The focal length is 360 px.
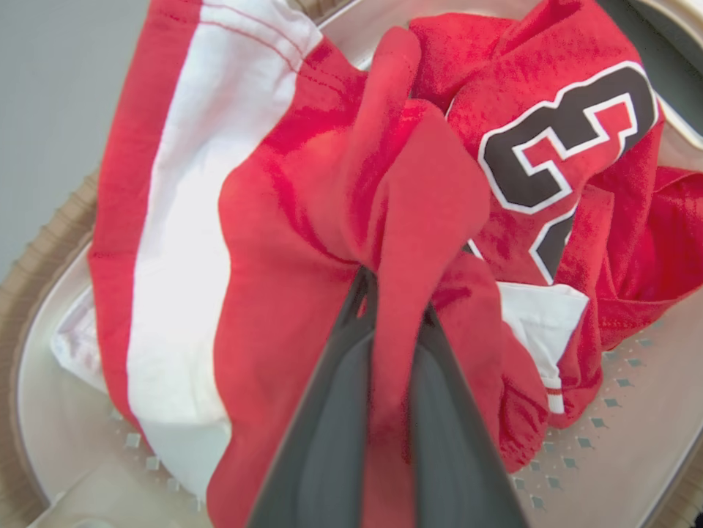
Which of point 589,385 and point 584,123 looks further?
point 589,385

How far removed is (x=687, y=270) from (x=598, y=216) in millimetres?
51

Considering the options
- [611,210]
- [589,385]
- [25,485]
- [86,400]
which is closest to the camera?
[25,485]

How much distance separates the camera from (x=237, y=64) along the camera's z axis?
114 millimetres

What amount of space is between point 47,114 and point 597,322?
1.265ft

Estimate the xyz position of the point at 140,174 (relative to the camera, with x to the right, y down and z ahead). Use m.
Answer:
(-0.067, -0.029, 0.118)

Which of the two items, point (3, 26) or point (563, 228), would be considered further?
point (3, 26)

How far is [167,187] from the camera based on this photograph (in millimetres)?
124

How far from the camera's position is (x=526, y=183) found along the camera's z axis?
0.147m

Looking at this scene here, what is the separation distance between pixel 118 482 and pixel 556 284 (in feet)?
0.641

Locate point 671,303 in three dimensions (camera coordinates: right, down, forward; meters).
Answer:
(0.153, 0.019, 0.157)

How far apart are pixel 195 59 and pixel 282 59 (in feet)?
0.090

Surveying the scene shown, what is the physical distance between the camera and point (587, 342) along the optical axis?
174 mm

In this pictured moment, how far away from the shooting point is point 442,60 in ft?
0.549

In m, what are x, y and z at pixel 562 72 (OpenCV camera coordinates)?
(0.090, -0.081, 0.142)

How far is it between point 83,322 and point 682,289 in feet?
0.820

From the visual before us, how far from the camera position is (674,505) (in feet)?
0.420

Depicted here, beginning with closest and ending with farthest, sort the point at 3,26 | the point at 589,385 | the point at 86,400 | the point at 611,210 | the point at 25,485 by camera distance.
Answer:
1. the point at 25,485
2. the point at 86,400
3. the point at 611,210
4. the point at 589,385
5. the point at 3,26

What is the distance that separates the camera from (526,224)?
149 mm

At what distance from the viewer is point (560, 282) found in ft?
0.545

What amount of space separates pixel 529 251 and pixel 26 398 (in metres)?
0.189

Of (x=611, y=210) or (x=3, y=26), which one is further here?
(x=3, y=26)

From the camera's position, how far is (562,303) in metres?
0.160
